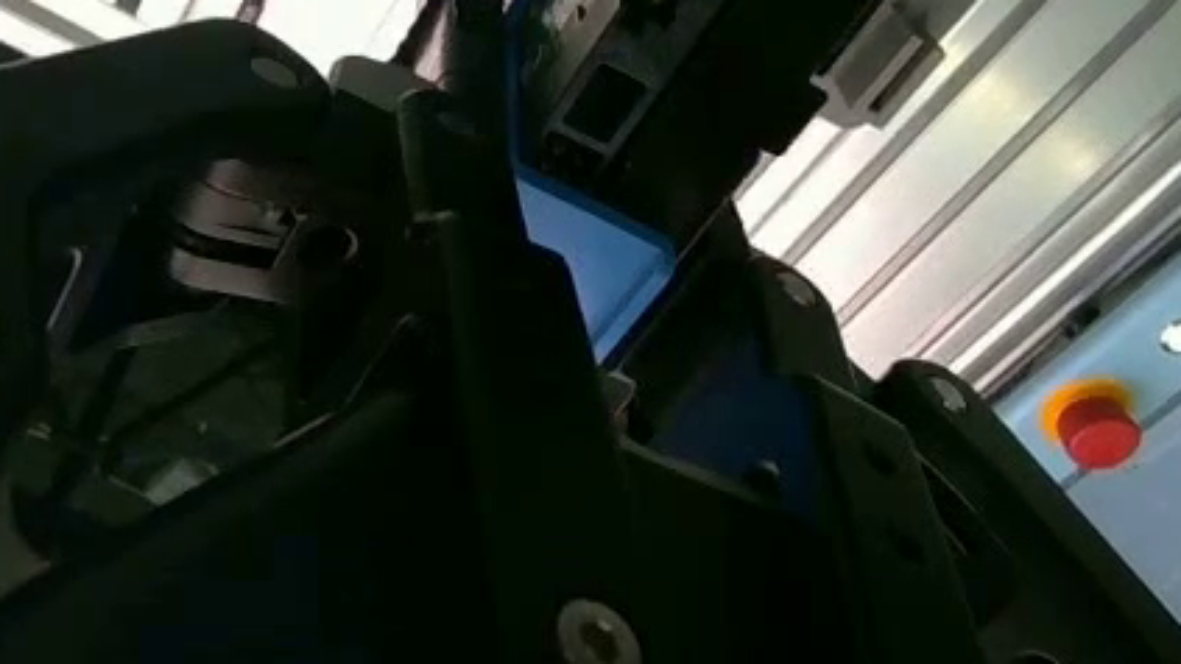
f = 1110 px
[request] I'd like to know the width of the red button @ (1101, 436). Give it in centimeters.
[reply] 2.7 cm
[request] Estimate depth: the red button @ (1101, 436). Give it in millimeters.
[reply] 441 mm
